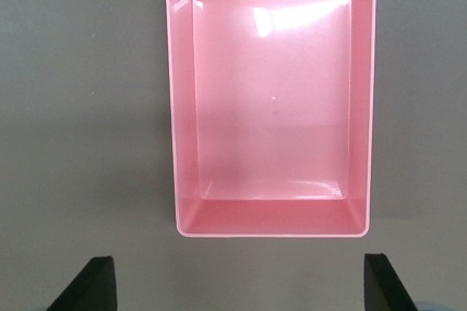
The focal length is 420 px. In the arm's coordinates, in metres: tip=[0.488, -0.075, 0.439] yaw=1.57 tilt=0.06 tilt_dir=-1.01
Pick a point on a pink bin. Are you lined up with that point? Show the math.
Pink bin: at (272, 107)
Where the gripper would land: (272, 104)
Offset right in the image ~ -0.001 m
Offset up in the image ~ -0.004 m
Image right, in the arm's axes = (cos(yaw), sin(yaw)) = (cos(1.57), sin(1.57)) = (0.001, 1.000)
Image up, in the arm's axes = (-sin(yaw), cos(yaw)) = (-1.000, 0.001)
Move = offset right * image right + offset up * image up = -0.001 * (0.001, 1.000) + (-0.004) * (-1.000, 0.001) = (0.004, -0.001) m
New position = tip + move = (0.488, -0.075) + (0.004, -0.001) = (0.492, -0.076) m
Distance to move = sqrt(0.004**2 + (-0.001)**2) = 0.004 m
Lined up (within 0.02 m)? 0.004 < 0.02, so yes
